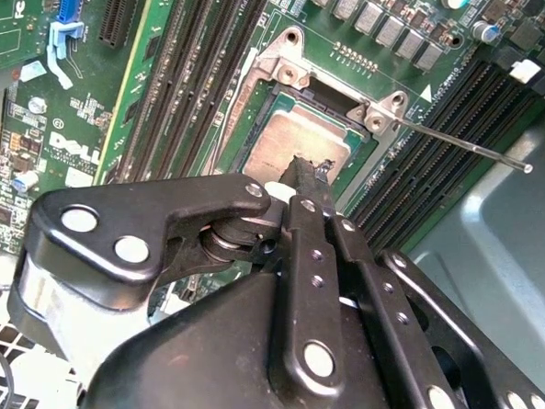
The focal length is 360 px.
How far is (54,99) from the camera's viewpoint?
172 millimetres

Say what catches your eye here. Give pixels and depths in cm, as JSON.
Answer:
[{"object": "thin straight metal lever rod", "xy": [462, 144], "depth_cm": 12.5}]

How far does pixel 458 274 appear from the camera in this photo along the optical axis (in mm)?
178

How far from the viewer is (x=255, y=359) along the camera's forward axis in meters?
0.063

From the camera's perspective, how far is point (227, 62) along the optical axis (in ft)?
0.519

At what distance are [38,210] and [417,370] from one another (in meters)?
0.077

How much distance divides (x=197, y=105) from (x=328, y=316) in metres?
0.128

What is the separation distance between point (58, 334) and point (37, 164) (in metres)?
0.153

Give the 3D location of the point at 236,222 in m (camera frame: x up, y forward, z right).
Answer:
(-0.005, 0.106, -0.010)

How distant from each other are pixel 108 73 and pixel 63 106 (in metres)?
0.029

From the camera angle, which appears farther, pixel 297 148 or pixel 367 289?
pixel 297 148

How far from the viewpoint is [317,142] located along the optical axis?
0.171m

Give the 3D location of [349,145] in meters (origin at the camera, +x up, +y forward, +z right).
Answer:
(0.028, 0.174, 0.037)

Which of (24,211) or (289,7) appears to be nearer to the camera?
(289,7)

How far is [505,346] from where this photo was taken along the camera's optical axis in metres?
0.141

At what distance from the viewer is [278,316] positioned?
2.83 inches

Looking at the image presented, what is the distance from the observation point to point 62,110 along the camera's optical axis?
6.87 inches

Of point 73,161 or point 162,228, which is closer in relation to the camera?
point 162,228
